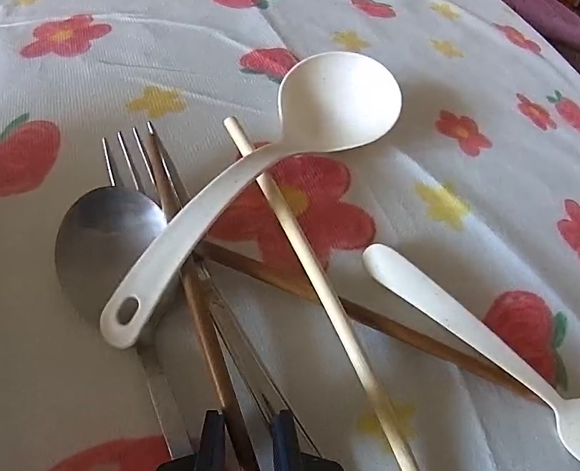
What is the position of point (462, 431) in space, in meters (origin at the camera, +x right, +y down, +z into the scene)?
(0.063, 0.067, 0.138)

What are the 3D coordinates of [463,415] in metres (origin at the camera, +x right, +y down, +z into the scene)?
(0.065, 0.062, 0.141)

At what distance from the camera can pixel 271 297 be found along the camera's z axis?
15.3 cm

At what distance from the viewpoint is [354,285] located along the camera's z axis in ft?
0.531

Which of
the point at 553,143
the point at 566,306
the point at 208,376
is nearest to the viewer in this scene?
the point at 208,376

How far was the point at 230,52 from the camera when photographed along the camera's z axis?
23.4 centimetres

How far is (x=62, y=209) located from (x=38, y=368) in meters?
0.065

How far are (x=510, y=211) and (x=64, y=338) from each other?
20.9 centimetres

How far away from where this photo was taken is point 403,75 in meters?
0.255

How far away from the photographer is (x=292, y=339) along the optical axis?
0.477 ft

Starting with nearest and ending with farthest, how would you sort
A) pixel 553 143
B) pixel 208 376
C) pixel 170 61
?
pixel 208 376 < pixel 170 61 < pixel 553 143

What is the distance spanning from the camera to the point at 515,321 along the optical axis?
17.0 centimetres

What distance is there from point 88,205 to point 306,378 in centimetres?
9.4

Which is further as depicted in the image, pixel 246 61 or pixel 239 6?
pixel 239 6

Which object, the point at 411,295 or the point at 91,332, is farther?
the point at 411,295

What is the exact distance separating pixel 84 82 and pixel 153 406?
0.555 feet

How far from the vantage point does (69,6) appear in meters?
0.250

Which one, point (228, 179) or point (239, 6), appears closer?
point (228, 179)

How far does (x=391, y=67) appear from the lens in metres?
0.258

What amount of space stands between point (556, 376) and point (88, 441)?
18.4 centimetres

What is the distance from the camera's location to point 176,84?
0.691 feet

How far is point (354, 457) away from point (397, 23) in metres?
0.297

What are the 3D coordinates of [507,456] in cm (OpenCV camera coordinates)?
(8.4, 7.8, 13.5)
